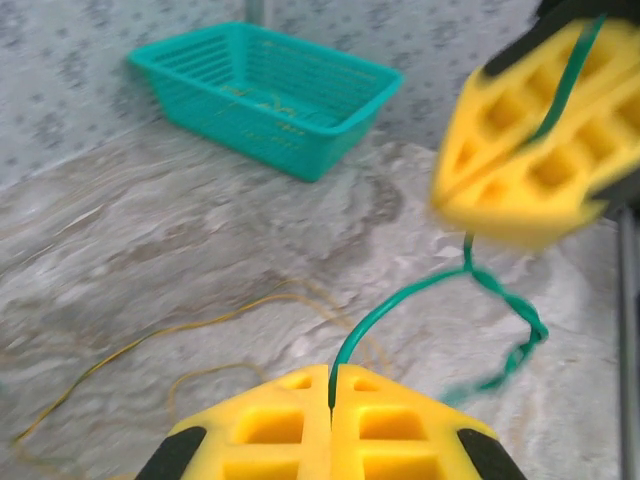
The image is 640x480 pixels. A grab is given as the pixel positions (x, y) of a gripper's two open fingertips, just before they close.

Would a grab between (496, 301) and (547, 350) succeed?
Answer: Yes

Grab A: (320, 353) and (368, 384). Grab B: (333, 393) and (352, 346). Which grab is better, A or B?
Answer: A

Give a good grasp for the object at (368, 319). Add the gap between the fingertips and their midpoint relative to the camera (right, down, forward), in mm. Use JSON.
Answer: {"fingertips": [[364, 305], [404, 329]], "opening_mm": 27, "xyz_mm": [35, 45, 229]}

